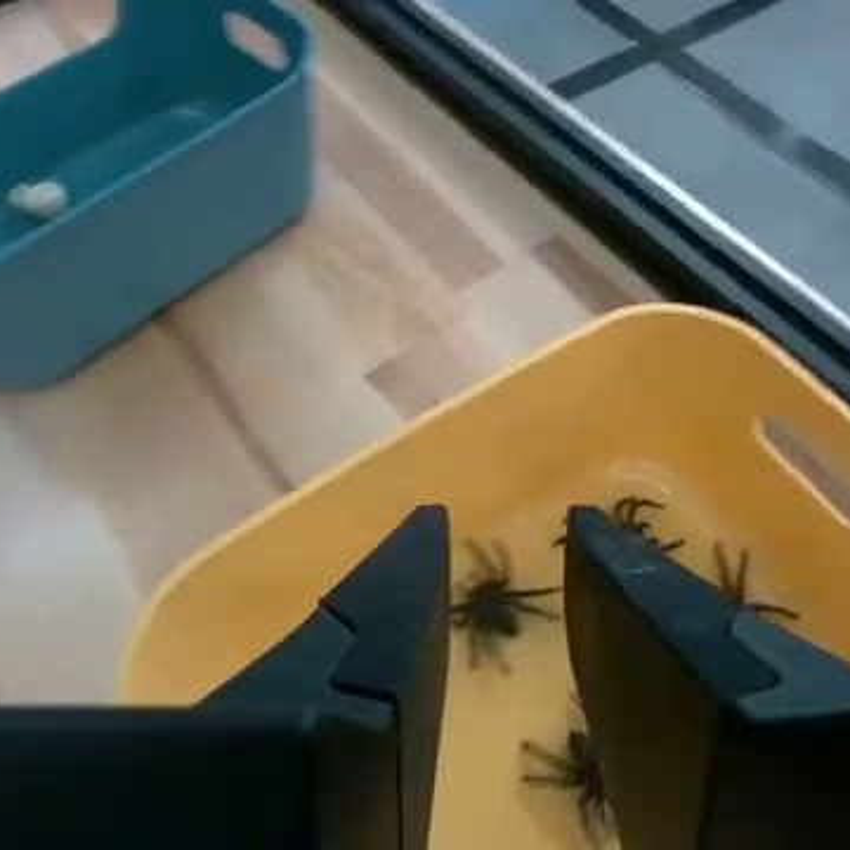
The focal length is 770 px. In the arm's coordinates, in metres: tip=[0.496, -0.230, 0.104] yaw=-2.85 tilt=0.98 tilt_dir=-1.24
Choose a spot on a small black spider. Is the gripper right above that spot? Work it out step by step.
Small black spider: pixel (487, 615)
Spot straight below the gripper: (516, 716)
Error right in the picture: about -0.006 m
Error up in the picture: about 0.025 m
Picture right, in the arm's axes = (cos(yaw), sin(yaw)) = (cos(-2.85), sin(-2.85)) = (-0.958, -0.287)
Picture up, in the arm's axes = (-sin(yaw), cos(yaw)) = (0.287, -0.958)
Move = error right * picture right + error up * picture up = -0.006 * (-0.958, -0.287) + 0.025 * (0.287, -0.958) = (0.013, -0.022) m
Target = tip + move = (0.496, -0.230) + (0.013, -0.022) = (0.509, -0.252) m
Length of the move = sqrt(0.013^2 + (-0.022)^2) = 0.026 m
Lined up (within 0.02 m)? 0.026 >= 0.02, so no
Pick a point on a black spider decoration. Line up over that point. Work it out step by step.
Black spider decoration: pixel (572, 766)
Spot straight below the gripper: (516, 716)
Error right in the picture: about 0.012 m
Error up in the picture: about -0.011 m
Picture right, in the arm's axes = (cos(yaw), sin(yaw)) = (cos(-2.85), sin(-2.85)) = (-0.958, -0.287)
Picture up, in the arm's axes = (-sin(yaw), cos(yaw)) = (0.287, -0.958)
Move = error right * picture right + error up * picture up = 0.012 * (-0.958, -0.287) + (-0.011) * (0.287, -0.958) = (-0.015, 0.007) m
Target = tip + move = (0.496, -0.230) + (-0.015, 0.007) = (0.481, -0.223) m
Length of the move = sqrt((-0.015)^2 + 0.007^2) = 0.017 m
Lined up already (within 0.02 m)? 0.017 < 0.02, so yes
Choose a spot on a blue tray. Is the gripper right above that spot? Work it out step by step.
Blue tray: pixel (161, 121)
Spot straight below the gripper: (516, 716)
Error right in the picture: about -0.129 m
Error up in the picture: about 0.223 m
Picture right, in the arm's axes = (cos(yaw), sin(yaw)) = (cos(-2.85), sin(-2.85)) = (-0.958, -0.287)
Picture up, in the arm's axes = (-sin(yaw), cos(yaw)) = (0.287, -0.958)
Move = error right * picture right + error up * picture up = -0.129 * (-0.958, -0.287) + 0.223 * (0.287, -0.958) = (0.188, -0.177) m
Target = tip + move = (0.496, -0.230) + (0.188, -0.177) = (0.684, -0.407) m
Length of the move = sqrt(0.188^2 + (-0.177)^2) = 0.258 m
Lined up (within 0.02 m)? 0.258 >= 0.02, so no
